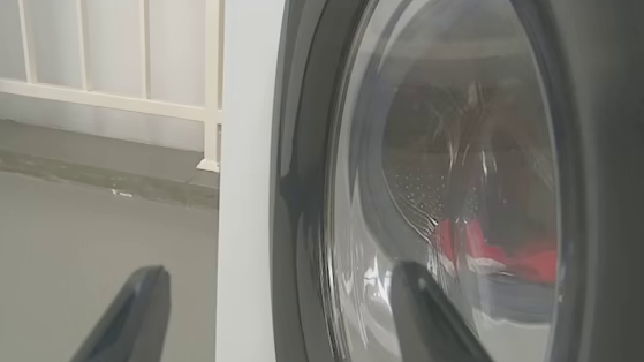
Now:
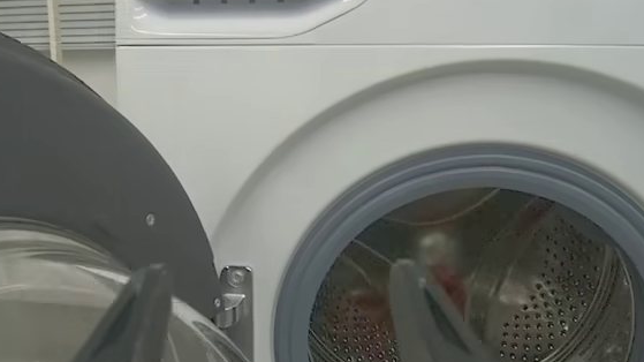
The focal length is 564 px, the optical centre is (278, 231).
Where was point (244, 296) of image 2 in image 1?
[332, 87]
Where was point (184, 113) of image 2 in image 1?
out of view
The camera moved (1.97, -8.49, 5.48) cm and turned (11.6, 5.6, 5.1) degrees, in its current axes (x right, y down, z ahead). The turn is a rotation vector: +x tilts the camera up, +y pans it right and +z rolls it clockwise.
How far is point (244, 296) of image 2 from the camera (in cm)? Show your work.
In image 1: (332, 87)
Lens distortion: small
With the camera's turn undone = (332, 87) rotated by (-11.6, -5.6, -5.1) degrees = (268, 203)
Shift in y = 203 - 296 = -93 px
Pixels from centre = 203 - 231 = -28 px
Depth = (focal length × move down - pixels from centre × move ahead) / shift = (564 × (-8.49) - (-28) × 5.48) / (-93) = (-4788.36 - (-153.44)) / (-93) = -4634.92 / (-93) = 49.8 cm
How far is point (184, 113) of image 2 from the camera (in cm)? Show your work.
In image 1: out of view, so can't triangulate
Depth by eye ≈ 45.6 cm
